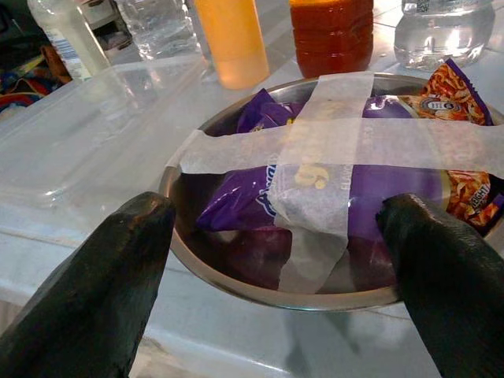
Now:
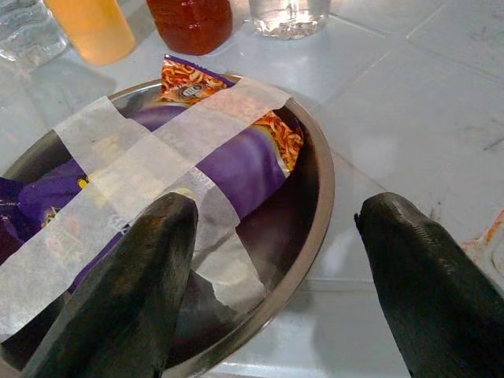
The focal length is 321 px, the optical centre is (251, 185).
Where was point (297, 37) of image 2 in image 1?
hidden
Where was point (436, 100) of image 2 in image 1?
out of view
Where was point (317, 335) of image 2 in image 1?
out of view
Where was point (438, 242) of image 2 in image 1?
on the gripper
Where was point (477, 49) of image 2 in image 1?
out of view
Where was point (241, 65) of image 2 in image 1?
hidden
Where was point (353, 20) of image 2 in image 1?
out of view
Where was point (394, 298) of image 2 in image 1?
on the gripper
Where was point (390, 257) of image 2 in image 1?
on the gripper
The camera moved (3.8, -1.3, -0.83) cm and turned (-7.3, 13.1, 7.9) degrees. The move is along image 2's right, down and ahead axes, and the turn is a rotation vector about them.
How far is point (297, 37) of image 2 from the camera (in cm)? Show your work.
In image 1: hidden, so can't triangulate
Estimated depth ≈ 26.6 cm
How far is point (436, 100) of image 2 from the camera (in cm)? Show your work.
In image 1: out of view, so can't triangulate
Estimated depth ≈ 20.0 cm
